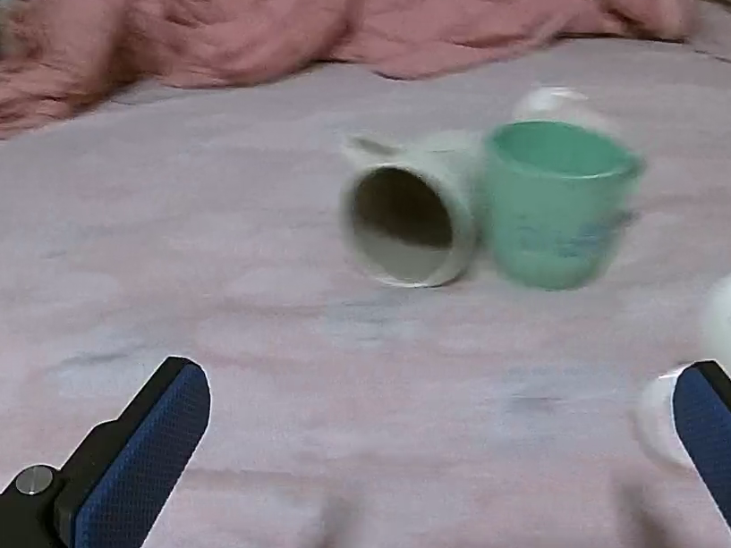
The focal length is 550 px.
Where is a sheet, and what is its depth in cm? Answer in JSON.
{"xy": [418, 547], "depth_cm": 16.8}
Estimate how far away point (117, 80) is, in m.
0.91
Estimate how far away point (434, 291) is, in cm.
32.6
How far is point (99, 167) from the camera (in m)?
0.55
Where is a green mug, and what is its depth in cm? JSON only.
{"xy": [556, 181], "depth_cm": 30.0}
